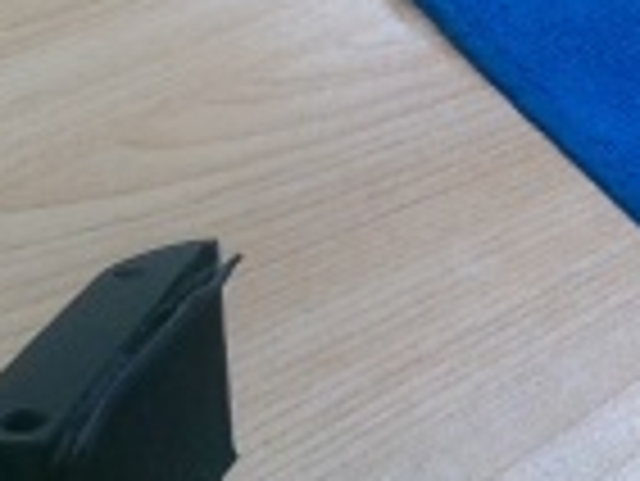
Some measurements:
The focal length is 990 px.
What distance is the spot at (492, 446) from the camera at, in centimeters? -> The camera is 16.7 centimeters from the spot at (492, 446).
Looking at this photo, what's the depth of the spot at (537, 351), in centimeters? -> It's roughly 17.7 centimeters from the lens.
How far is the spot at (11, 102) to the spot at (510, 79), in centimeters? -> It comes to 10.7 centimeters.
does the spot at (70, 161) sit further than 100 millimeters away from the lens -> yes
